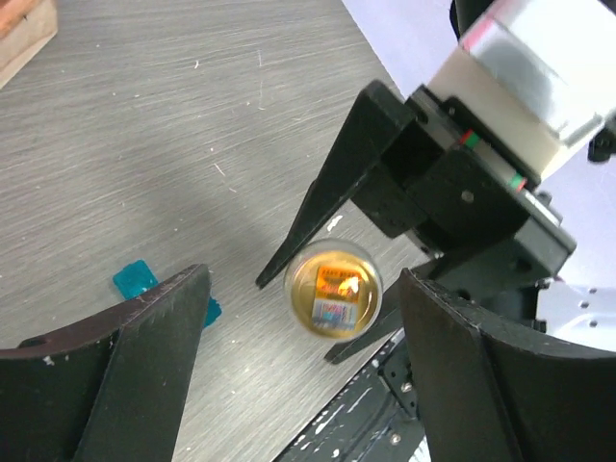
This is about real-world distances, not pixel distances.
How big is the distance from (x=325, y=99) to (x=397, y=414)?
41.1cm

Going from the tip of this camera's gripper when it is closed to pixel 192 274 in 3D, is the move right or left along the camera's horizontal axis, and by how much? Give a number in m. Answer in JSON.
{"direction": "left", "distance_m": 0.038}

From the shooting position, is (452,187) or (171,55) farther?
(171,55)

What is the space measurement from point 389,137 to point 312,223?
0.057m

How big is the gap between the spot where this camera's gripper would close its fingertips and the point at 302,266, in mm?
10

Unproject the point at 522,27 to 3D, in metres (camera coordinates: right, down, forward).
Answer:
(0.054, -0.052, 0.094)

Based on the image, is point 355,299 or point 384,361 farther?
point 384,361

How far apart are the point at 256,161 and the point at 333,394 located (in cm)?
26.7

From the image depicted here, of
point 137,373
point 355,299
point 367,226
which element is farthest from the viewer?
point 367,226

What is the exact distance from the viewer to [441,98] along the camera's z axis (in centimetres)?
15.3

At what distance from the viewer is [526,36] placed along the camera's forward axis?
0.094m

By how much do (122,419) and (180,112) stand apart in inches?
15.02

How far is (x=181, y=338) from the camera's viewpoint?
115 mm

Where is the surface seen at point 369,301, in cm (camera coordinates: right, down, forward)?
(2.5, 2.9, 15.7)

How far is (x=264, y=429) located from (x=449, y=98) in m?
0.316

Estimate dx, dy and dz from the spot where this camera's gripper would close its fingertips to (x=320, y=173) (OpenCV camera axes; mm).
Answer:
(8, -44, 25)

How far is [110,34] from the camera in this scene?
1.295 feet

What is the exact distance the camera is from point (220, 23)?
47.9 cm

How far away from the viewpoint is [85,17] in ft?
1.267

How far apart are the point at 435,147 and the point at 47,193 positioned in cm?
31.3

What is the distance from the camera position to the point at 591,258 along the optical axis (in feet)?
1.950

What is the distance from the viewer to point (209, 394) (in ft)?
1.072

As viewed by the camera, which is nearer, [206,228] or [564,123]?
[564,123]

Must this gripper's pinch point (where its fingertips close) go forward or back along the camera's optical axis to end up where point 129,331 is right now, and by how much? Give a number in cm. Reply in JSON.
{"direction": "back", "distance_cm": 6.7}

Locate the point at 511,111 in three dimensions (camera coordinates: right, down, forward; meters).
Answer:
(0.074, -0.044, 0.135)

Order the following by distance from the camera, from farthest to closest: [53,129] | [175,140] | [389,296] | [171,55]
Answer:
[171,55]
[175,140]
[53,129]
[389,296]

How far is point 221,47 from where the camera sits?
466 mm
